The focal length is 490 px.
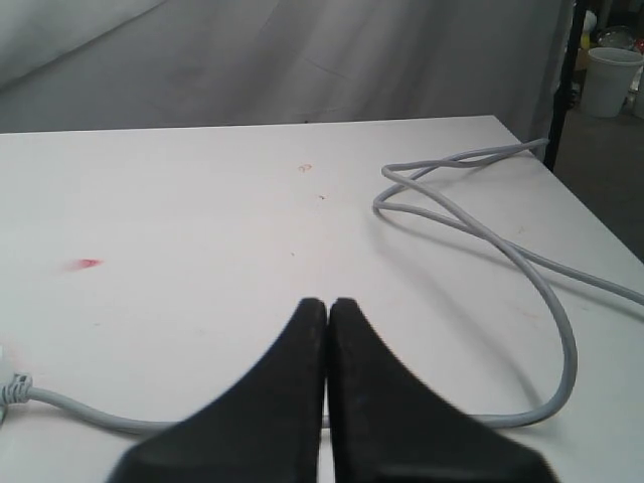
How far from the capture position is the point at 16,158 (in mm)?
594

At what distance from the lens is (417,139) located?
0.639 metres

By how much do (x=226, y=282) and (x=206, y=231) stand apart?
0.078 metres

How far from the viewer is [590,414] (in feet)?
1.007

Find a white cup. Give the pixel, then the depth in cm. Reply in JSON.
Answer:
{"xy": [613, 82], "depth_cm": 234.2}

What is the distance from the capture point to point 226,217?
1.603 ft

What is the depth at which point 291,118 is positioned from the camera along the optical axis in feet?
3.234

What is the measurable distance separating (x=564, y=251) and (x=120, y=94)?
0.792 meters

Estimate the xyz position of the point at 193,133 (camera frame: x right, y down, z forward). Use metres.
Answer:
(-0.168, -0.114, 0.657)

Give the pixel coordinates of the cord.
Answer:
[523,262]

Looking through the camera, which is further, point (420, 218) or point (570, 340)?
point (420, 218)

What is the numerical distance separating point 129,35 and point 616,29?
271.9cm

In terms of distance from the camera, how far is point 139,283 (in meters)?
0.408

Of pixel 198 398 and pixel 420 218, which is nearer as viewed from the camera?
pixel 198 398

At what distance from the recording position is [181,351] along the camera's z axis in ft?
1.142

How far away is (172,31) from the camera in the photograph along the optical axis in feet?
2.864

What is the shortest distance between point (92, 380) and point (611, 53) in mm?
2766

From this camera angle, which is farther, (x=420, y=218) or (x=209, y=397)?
(x=420, y=218)

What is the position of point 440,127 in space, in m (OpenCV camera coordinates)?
(0.161, -0.124, 0.669)
